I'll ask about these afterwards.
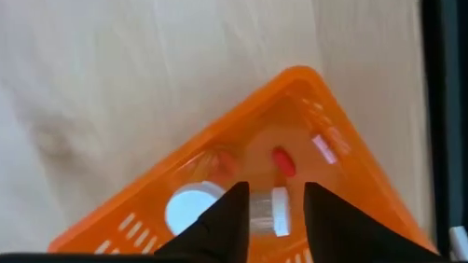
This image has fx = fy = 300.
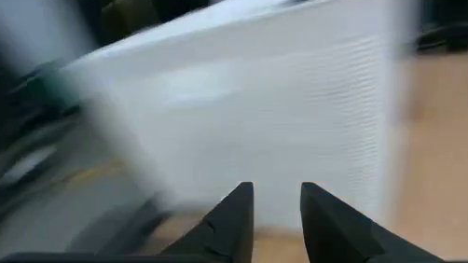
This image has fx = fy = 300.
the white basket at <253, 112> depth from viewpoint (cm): 23
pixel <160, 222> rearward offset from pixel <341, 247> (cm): 29
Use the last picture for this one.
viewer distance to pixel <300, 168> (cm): 25
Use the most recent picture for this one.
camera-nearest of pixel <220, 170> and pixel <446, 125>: pixel <220, 170>
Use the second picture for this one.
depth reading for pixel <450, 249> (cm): 21
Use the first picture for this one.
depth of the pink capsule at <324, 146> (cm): 17
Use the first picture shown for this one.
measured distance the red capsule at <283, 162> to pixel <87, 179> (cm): 13
